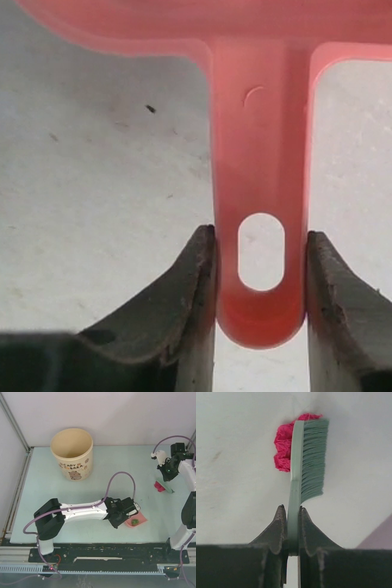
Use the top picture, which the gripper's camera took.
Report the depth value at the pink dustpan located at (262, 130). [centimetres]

Somewhere near 12.0 cm.

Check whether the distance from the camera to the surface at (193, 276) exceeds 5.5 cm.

yes

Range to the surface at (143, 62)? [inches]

Looks like 6.8 in.

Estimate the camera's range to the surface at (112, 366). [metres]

It's 0.044 m away.

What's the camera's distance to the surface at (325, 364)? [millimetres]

I'd estimate 88 mm.

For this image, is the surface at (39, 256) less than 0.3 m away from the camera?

yes

